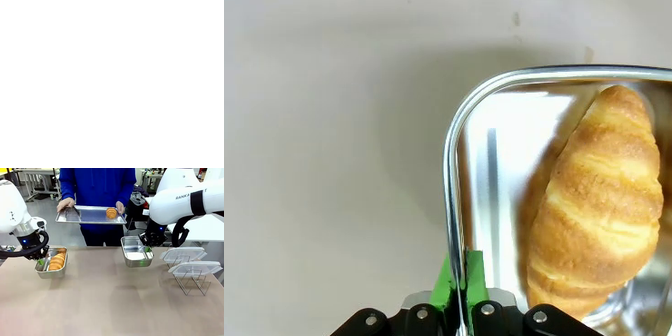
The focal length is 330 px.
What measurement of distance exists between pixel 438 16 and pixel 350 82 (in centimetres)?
7.2

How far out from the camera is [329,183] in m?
0.23

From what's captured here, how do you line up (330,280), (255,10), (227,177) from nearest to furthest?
(255,10)
(227,177)
(330,280)

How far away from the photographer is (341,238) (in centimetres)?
24.4

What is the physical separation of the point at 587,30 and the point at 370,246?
0.23 metres

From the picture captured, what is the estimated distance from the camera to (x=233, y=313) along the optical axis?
26.0cm

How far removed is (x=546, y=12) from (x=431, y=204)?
0.528ft

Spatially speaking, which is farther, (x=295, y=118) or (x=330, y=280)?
(x=330, y=280)

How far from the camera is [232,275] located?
24.7 cm

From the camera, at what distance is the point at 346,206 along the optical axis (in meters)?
0.24

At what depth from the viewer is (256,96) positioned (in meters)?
0.20

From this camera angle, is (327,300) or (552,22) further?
(327,300)

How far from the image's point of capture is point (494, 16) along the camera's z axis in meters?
0.20

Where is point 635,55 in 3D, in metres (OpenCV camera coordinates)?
(0.145, -0.088, 0.218)

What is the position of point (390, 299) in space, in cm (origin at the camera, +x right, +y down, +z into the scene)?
(-5.0, 11.3, 26.6)

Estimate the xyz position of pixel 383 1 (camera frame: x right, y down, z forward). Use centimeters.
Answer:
(-4.2, -10.9, 19.5)

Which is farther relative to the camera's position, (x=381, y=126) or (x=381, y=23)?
(x=381, y=126)

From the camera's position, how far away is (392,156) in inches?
8.97

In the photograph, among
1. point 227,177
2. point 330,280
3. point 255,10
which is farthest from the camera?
point 330,280

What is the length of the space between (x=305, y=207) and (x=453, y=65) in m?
0.15

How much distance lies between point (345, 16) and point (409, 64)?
0.06m

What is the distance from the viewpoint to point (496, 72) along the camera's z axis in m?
0.22

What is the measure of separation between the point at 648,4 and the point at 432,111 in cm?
19.4
